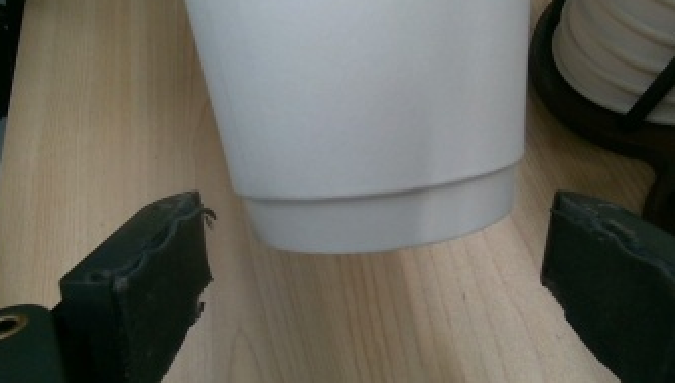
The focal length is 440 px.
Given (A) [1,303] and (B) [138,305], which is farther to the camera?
(A) [1,303]

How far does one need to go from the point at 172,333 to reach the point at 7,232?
0.666 ft

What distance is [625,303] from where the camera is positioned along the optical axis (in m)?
0.072

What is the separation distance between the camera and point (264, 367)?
17.5 centimetres

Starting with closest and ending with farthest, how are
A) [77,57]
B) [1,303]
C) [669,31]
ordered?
[669,31], [1,303], [77,57]

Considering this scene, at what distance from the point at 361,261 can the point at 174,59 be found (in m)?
0.168

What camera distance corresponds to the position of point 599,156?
19.4 cm

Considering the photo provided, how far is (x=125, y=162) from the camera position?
0.231 metres

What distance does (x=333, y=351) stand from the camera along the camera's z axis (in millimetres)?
174

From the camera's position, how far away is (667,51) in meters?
0.152

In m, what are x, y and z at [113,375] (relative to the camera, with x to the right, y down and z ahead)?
(-0.033, 0.027, 0.064)

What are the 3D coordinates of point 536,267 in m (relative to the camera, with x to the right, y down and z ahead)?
(0.081, 0.031, 0.177)

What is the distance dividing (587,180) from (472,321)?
81 mm

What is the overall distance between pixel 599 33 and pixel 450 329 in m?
0.130

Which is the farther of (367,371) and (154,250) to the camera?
(367,371)

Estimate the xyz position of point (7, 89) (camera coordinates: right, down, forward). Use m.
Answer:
(-0.295, -0.091, 0.390)

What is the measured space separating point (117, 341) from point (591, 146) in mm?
203

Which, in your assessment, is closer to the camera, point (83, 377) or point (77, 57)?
point (83, 377)

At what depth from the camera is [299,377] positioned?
17.2 cm

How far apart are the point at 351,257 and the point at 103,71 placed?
0.635 feet

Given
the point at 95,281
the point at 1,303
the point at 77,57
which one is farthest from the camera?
the point at 77,57

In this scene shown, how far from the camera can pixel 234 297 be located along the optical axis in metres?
0.190

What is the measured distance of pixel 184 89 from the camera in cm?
24.8
